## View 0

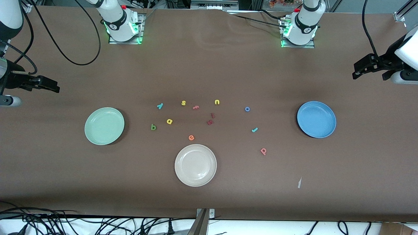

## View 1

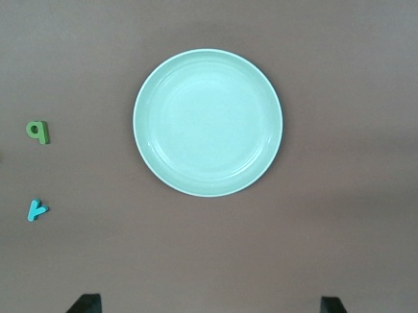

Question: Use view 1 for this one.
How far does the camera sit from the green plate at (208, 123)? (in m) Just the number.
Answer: 0.518

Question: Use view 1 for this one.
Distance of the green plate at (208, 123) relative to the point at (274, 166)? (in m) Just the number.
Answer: 0.113

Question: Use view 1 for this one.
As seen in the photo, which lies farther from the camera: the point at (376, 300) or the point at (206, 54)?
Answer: point at (376, 300)

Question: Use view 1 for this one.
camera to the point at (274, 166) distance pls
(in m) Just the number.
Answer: 0.529

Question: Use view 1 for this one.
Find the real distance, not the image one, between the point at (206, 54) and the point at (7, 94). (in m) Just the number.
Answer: 0.281

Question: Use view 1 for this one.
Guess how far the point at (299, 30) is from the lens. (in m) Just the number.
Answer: 0.485

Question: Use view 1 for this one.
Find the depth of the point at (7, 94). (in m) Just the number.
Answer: 0.534

